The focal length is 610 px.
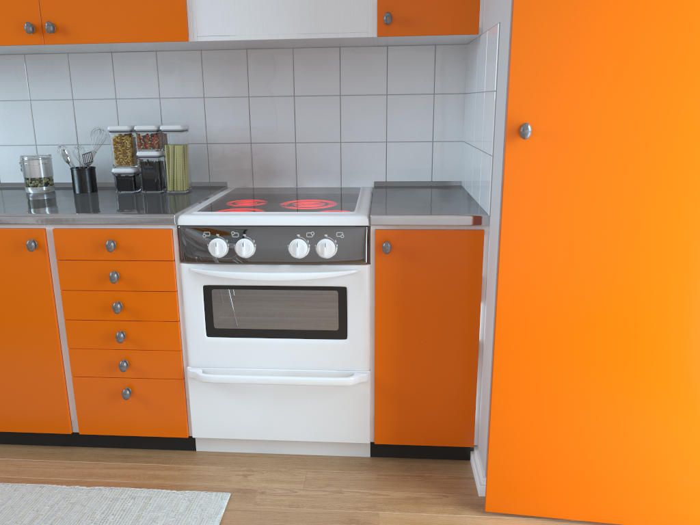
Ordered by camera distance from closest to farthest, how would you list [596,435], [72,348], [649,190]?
[649,190]
[596,435]
[72,348]

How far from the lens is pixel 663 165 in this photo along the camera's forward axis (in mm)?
1489

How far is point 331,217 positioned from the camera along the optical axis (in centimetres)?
189

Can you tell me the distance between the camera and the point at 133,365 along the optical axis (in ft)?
6.78

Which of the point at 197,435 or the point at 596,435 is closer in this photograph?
the point at 596,435

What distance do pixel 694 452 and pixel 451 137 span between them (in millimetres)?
1382

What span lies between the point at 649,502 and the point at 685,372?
0.40 m

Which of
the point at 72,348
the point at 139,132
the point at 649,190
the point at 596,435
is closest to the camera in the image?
the point at 649,190

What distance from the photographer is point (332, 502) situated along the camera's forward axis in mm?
1880

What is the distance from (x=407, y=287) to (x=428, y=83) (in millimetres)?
930

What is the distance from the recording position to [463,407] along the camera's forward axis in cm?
200

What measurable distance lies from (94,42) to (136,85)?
0.39m

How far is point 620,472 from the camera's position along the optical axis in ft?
5.59

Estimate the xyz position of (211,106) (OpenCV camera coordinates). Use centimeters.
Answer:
(-50, -61, 249)

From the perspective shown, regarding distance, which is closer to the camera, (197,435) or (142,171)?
(197,435)

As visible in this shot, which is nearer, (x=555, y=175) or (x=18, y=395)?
(x=555, y=175)

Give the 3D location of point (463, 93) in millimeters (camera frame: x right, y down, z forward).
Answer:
(523, -641, 2401)

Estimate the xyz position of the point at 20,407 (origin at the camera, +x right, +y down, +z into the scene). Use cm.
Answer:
(-110, 54, 215)

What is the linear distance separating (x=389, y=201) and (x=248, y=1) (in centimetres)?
83

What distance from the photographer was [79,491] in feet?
6.36

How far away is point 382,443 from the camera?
2062mm

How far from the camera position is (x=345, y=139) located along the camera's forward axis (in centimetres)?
248

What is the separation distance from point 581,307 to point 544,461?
1.55 ft
